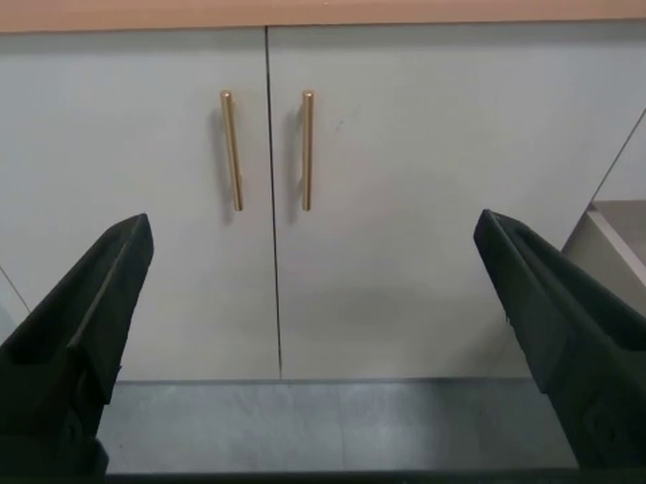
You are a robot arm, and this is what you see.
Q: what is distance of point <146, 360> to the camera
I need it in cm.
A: Point <146, 360> sits about 80 cm away.
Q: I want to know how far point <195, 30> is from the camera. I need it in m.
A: Approximately 0.40 m.
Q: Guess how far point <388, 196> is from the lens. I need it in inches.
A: That's 23 in.
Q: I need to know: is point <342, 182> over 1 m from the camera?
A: Nope
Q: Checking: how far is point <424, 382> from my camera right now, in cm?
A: Point <424, 382> sits about 103 cm away.
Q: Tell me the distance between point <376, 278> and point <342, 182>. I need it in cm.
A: roughly 20 cm
